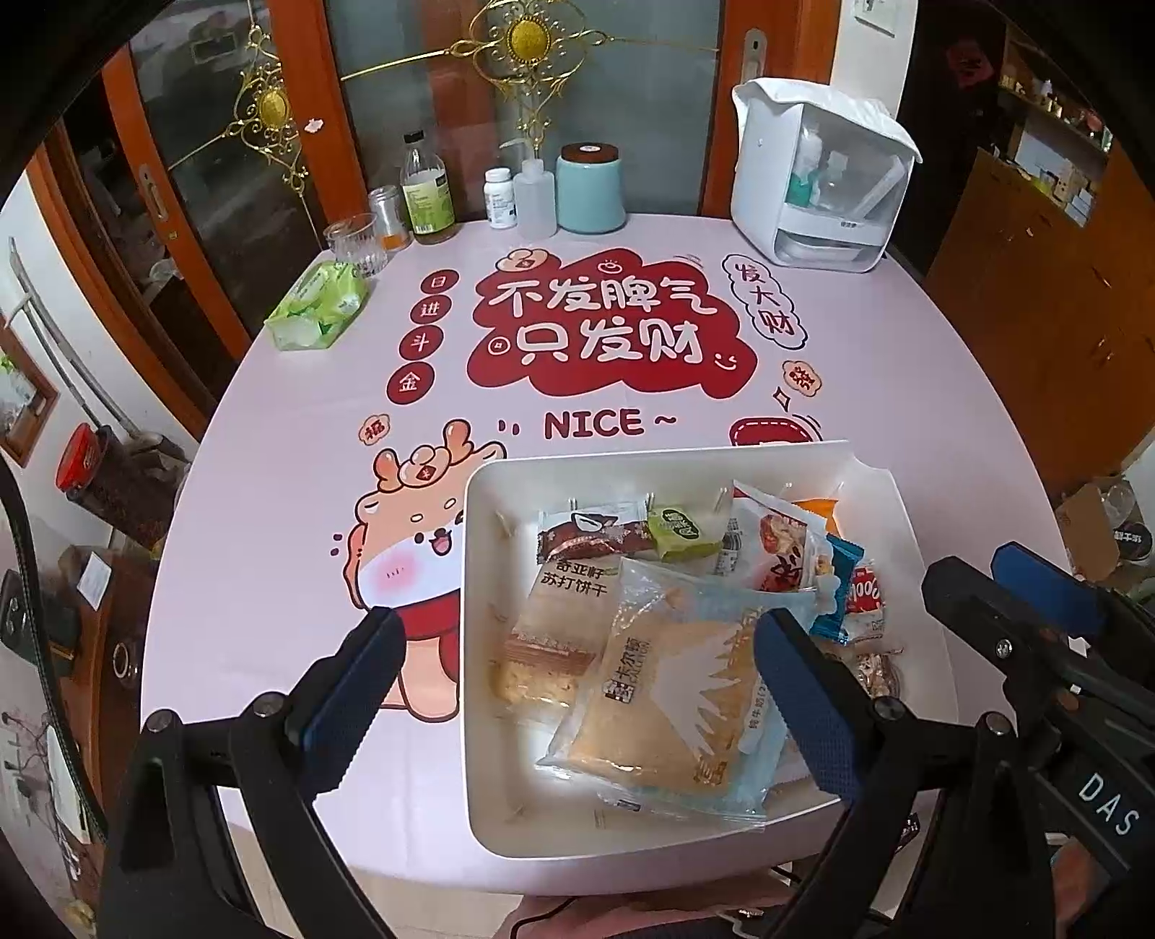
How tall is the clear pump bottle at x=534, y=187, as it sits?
~120 millimeters
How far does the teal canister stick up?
~133 millimeters
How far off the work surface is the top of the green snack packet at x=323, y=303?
~65 millimeters
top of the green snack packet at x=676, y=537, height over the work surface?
~47 millimeters
